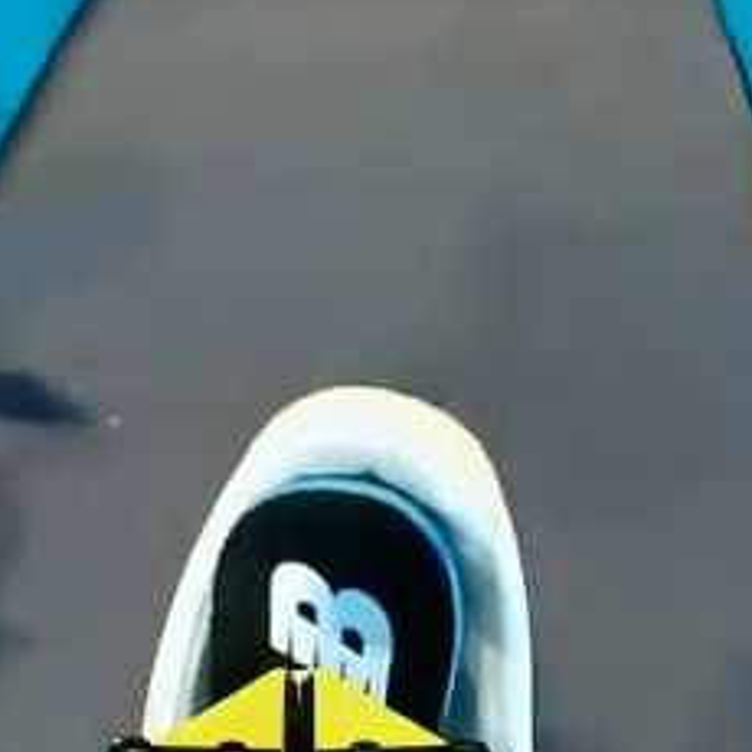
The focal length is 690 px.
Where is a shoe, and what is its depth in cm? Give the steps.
Location: (354, 550)
Edge pixels: (200, 535), (531, 667)
Span in pixels = sqrt((531 - 200)^2 + (667 - 535)^2) = 356 px
Real span ≈ 7.9 cm
Depth = focal length * real span / span in pixels = 690 * 7.9 / 356 = 15.3 cm
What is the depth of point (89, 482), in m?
0.258
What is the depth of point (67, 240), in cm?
29.8
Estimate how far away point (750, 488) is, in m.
0.234
